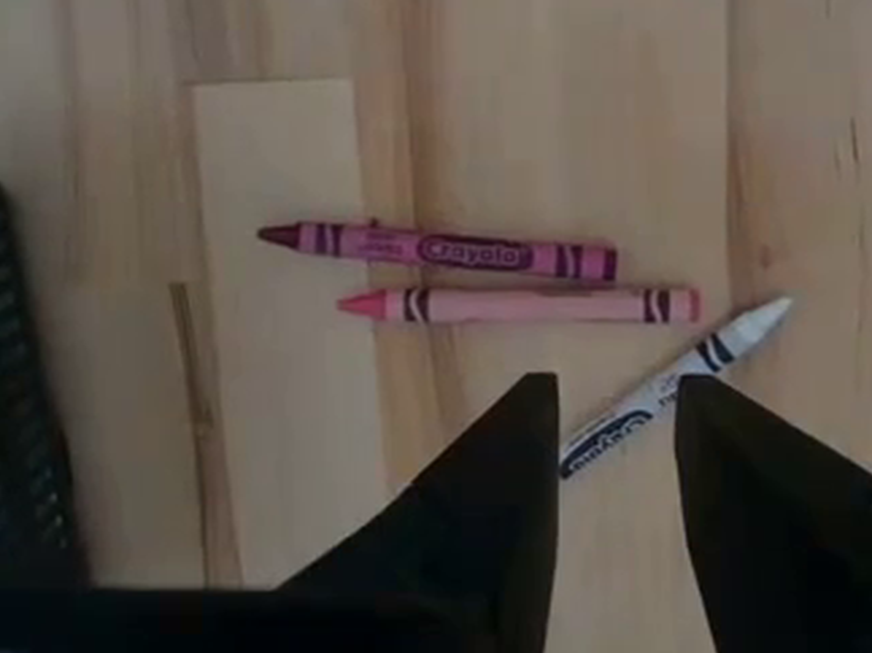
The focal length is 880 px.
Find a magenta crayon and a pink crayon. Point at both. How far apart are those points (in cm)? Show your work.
Magenta crayon: at (576, 260), depth ≈ 21.9 cm
Pink crayon: at (419, 306), depth ≈ 22.4 cm
Offset in the image plane ≈ 4.2 cm
Depth offset = 22.4 - 21.9 = 0.5 cm
Total distance = √(offset in the image plane² + depth offset²) = √(4.2² + 0.5²) = 4.2 cm
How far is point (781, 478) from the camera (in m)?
0.075
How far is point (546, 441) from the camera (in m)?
0.084
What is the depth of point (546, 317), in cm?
22.3
